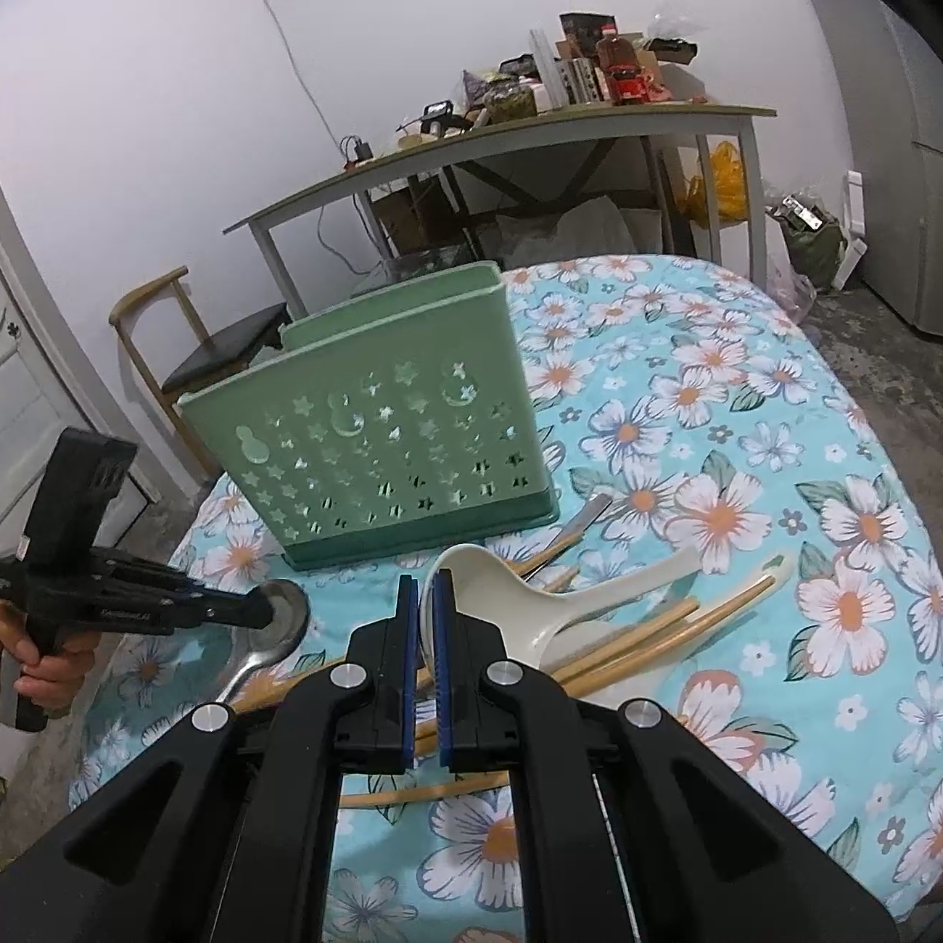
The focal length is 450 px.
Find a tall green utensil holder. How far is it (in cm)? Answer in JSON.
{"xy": [383, 450], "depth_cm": 23.6}
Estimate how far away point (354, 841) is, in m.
0.151
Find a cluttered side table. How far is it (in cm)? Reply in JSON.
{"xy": [499, 138], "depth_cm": 60.8}
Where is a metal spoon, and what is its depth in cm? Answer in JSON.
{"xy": [289, 617], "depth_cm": 26.4}
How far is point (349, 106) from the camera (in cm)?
163.6
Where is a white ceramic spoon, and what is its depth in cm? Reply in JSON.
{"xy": [542, 610], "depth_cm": 16.4}
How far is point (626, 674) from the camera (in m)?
0.165
